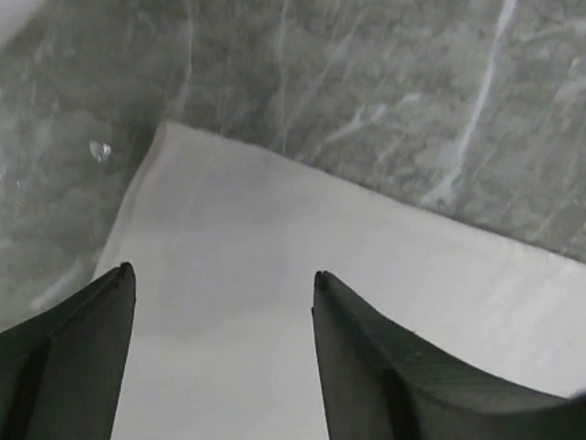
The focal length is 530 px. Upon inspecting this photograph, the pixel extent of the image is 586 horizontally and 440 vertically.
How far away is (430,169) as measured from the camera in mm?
230

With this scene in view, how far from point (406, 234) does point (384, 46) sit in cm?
8.3

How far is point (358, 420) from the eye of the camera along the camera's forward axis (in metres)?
0.094

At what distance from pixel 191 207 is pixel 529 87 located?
15.0cm

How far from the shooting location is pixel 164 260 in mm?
202

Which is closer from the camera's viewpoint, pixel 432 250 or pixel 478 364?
pixel 432 250

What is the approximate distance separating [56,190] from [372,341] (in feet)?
0.421

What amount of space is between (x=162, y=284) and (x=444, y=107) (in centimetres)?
13.3

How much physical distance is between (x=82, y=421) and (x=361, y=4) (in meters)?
0.158

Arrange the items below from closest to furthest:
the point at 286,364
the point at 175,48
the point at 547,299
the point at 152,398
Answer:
the point at 175,48
the point at 152,398
the point at 286,364
the point at 547,299

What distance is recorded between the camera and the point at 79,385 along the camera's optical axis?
3.92 inches

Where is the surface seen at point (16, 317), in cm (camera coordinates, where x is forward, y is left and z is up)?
(18.9, 10.3, -3.6)

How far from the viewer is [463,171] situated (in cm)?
23.8

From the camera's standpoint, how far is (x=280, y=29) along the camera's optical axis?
181mm

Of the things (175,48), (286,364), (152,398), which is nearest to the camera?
(175,48)

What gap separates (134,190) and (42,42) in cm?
5.7

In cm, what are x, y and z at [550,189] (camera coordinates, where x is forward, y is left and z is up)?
(26.2, -12.1, 1.4)

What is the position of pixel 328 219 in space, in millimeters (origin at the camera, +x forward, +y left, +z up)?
(221, -14, 0)

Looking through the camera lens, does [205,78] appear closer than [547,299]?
Yes

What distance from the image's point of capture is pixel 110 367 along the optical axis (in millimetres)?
122

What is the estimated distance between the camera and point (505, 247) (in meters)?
0.266

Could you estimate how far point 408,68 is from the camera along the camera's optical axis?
20.6cm

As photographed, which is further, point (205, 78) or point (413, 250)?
point (413, 250)
